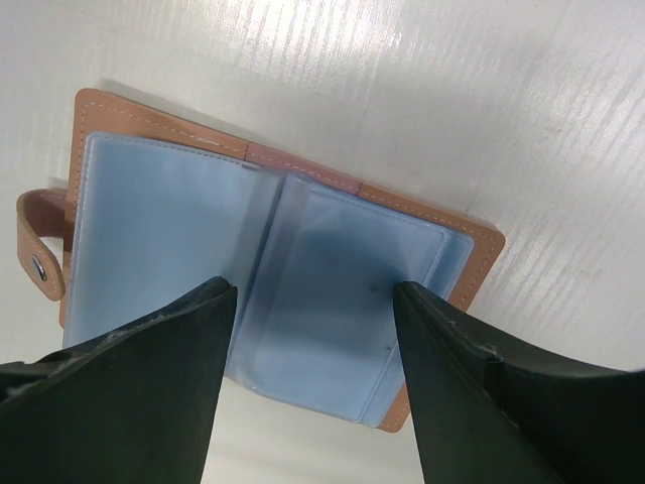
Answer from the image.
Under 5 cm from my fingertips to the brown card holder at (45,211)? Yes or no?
no
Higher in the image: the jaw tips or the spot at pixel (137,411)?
the jaw tips
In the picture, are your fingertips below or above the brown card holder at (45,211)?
below
